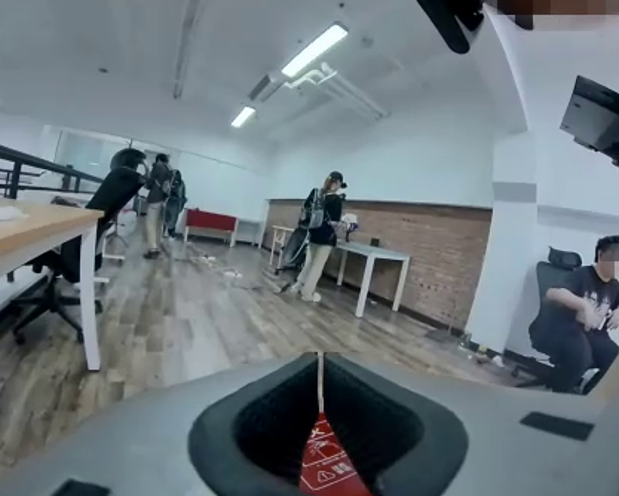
Input: For this image, is the spot at <438, 94> less than 5 metres away from the camera? Reply YES or NO.
Output: YES
Input: Camera distance of the spot at <499, 250>? No need to be exact.
Output: 1.7 metres
Input: Would the spot at <275, 321> be farther from the viewpoint than the spot at <435, 306>? Reply YES or NO.
Output: NO
Input: What's the range from the camera to the spot at <330, 213>? No need to be exact.
Output: 2.5 metres
